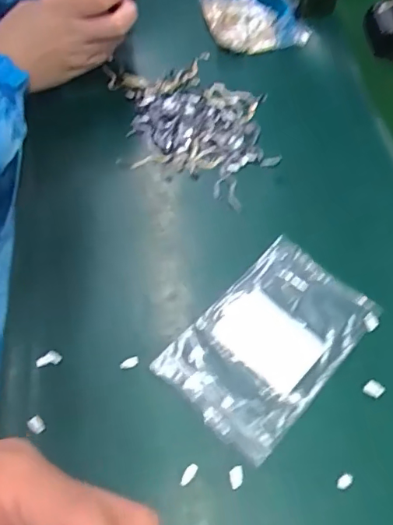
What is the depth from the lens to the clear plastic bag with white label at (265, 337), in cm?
36.8
